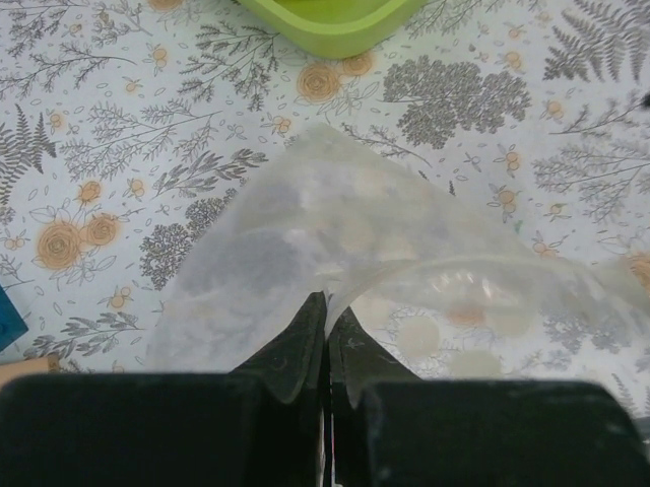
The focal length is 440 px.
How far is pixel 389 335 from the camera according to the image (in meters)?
0.36

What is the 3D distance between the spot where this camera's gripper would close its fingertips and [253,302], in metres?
0.24

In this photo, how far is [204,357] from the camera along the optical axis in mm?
373

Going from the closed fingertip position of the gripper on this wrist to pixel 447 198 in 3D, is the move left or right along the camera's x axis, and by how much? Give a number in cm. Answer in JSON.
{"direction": "right", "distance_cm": 10.5}

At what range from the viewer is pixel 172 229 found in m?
0.39

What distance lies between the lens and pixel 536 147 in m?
0.38

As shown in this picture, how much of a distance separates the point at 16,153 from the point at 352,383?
46.6cm

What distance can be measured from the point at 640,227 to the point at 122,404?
1.424 feet

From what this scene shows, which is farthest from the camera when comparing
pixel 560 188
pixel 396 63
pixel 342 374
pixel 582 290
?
pixel 396 63

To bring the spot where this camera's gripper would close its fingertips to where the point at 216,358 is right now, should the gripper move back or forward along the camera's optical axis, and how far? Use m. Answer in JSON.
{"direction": "forward", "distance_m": 0.223}

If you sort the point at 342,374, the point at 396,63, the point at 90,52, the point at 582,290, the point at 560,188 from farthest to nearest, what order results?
the point at 90,52
the point at 396,63
the point at 560,188
the point at 582,290
the point at 342,374

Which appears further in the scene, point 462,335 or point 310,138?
point 310,138

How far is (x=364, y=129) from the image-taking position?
394 mm

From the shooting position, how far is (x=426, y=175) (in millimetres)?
382

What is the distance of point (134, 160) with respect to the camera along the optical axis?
406 mm

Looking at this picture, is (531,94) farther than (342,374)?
Yes

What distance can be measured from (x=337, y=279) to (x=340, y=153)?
0.11 meters

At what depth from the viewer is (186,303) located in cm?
38.1

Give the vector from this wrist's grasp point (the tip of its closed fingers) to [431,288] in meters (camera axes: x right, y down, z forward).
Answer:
(0.087, 0.017, 0.210)

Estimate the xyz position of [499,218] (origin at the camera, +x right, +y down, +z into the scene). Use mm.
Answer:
(150, -21, 371)

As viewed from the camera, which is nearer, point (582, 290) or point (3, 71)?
point (582, 290)

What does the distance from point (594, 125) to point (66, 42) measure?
50.3cm

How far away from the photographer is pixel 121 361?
37.7 cm

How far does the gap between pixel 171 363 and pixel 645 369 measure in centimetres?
39.1

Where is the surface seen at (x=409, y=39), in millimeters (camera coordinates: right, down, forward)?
(79, -190, 404)

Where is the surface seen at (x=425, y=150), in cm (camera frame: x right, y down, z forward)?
(8.9, -8.2, 38.6)

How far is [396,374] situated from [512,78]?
15.26 inches
